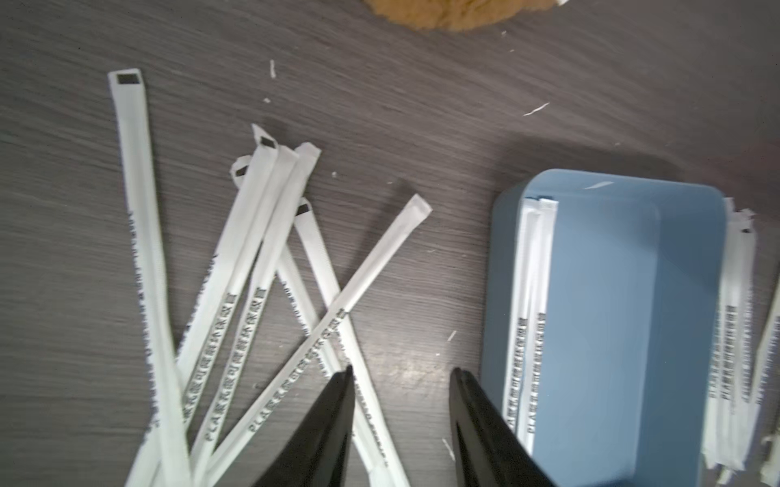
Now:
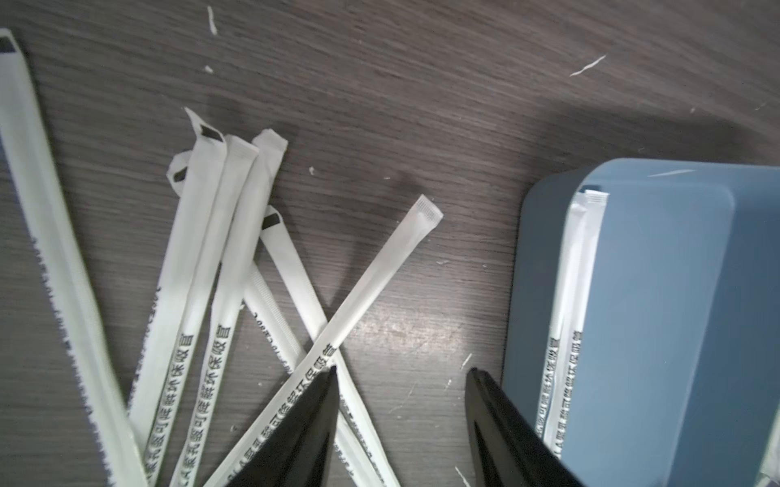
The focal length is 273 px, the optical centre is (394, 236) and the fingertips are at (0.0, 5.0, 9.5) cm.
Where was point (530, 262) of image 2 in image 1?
[500, 254]
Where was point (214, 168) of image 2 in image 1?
[267, 167]
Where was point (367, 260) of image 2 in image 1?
[372, 245]
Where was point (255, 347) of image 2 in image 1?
[281, 313]
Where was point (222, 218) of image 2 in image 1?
[268, 205]
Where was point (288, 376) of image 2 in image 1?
[306, 338]
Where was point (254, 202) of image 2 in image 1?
[293, 193]
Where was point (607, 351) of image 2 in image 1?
[569, 345]
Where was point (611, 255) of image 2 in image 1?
[565, 252]
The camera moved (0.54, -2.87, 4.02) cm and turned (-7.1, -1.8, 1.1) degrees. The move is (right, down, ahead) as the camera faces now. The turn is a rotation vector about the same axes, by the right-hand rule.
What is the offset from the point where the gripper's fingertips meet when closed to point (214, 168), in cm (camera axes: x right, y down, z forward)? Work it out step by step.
In image 1: (267, 167)
Lens distortion: small
Without the rotation = (267, 167) rotated by (7.1, 1.8, -1.1) degrees = (271, 133)
Shift in x = 271 − 214 = 57 px
Pixels from centre = 271 − 394 = -123 px
Depth = (focal length × move right − pixels from centre × move ahead) ÷ shift = (273 × 0.54 − (-123) × 4.02) ÷ 57 = (147.42 − (-494.46)) ÷ 57 = 641.88 ÷ 57 = 11.3 cm
Right of the camera ≈ -7.5 cm
Down from the camera ≈ -2.6 cm
Offset = (right, down, depth) − fingertips = (-7.5, -2.6, 11.3) − (0.0, 5.0, 9.5) = (-7.5, -7.6, 1.8) cm
Between the fingers? no
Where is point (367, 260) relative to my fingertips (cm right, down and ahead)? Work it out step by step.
In image 1: (372, 245)
Lens distortion: small
Without the rotation = (372, 245) rotated by (7.1, 1.8, -1.1) degrees = (380, 211)
Shift in y = 211 − 260 = -49 px
Pixels from centre = 211 − 236 = -25 px
Depth = (focal length × move down − pixels from centre × move ahead) ÷ shift = (273 × (-2.87) − (-25) × 4.02) ÷ (-49) = (-783.51 − (-100.5)) ÷ (-49) = -683.01 ÷ (-49) = 13.9 cm
Right of the camera = (x − centre x) × depth ÷ focal length = (367 − 394) × 13.9 ÷ 273 = -1.4 cm
Down from the camera = (y − centre y) × depth ÷ focal length = (260 − 236) × 13.9 ÷ 273 = 1.2 cm
Offset = (right, down, depth) − fingertips = (-1.4, 1.2, 13.9) − (0.0, 5.0, 9.5) = (-1.4, -3.8, 4.4) cm
Between the fingers? no
